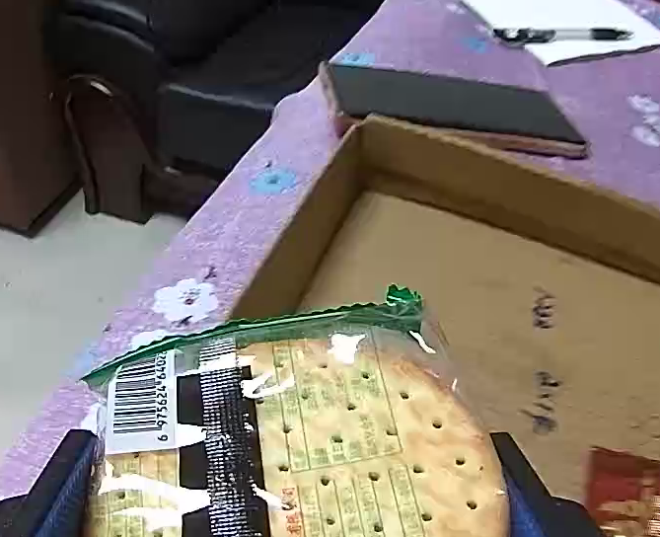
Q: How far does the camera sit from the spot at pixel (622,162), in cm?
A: about 34.1 cm
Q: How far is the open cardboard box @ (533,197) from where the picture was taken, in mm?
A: about 266 mm
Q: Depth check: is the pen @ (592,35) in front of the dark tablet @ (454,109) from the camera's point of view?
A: no
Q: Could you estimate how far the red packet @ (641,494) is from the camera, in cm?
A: about 16.3 cm
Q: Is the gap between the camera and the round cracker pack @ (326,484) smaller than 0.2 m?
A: yes
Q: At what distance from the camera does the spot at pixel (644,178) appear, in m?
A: about 0.332 m
